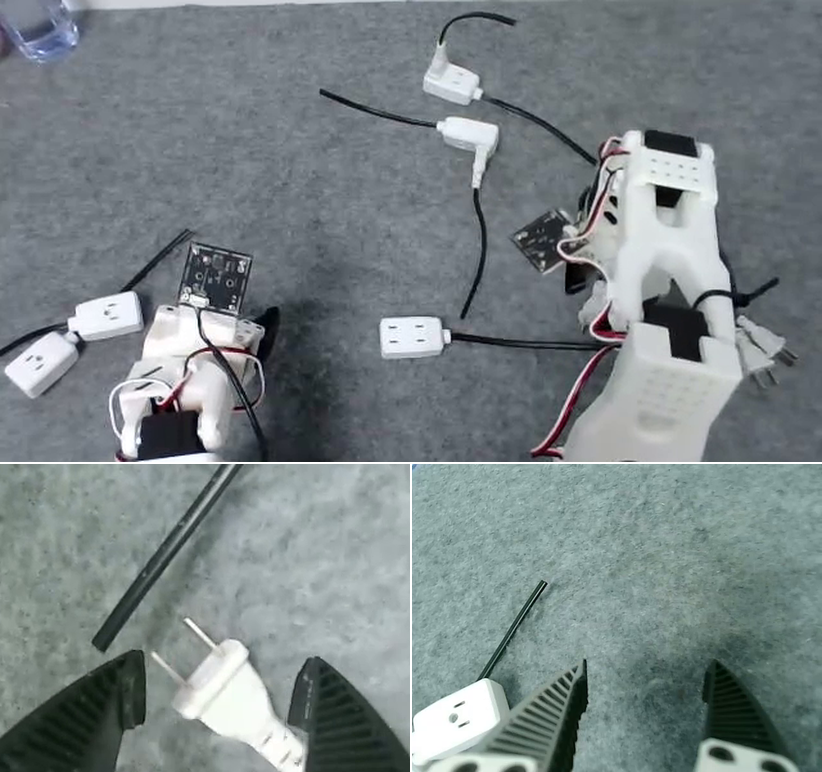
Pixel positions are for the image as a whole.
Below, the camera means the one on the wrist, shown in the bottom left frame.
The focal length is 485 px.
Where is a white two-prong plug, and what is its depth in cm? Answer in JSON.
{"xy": [226, 694], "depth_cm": 13.9}
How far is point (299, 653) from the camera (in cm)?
14.3
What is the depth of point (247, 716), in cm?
14.1
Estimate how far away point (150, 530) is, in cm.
14.6
